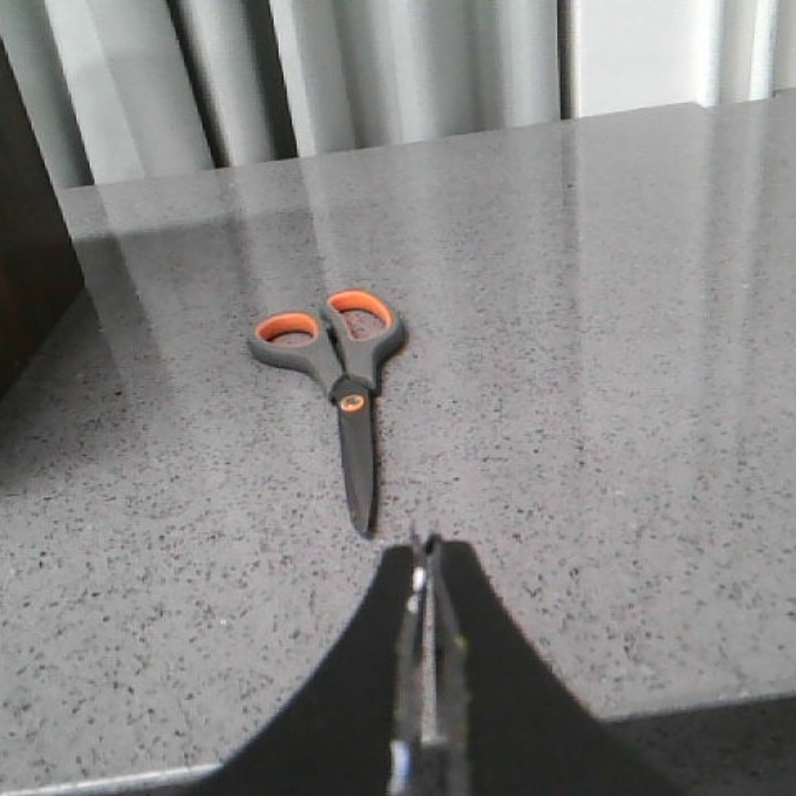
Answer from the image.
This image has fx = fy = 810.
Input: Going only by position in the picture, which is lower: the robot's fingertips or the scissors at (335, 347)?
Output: the robot's fingertips
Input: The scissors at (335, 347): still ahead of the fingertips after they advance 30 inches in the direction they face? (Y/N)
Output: N
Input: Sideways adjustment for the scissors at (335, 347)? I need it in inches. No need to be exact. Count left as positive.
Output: 2
